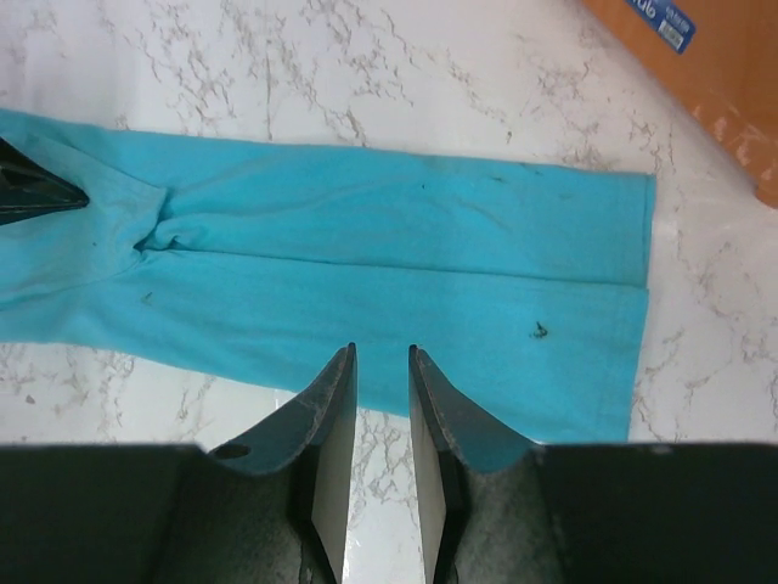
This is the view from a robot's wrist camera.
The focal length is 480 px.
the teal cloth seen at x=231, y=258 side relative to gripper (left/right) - Left.
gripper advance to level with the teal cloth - 0.20m.
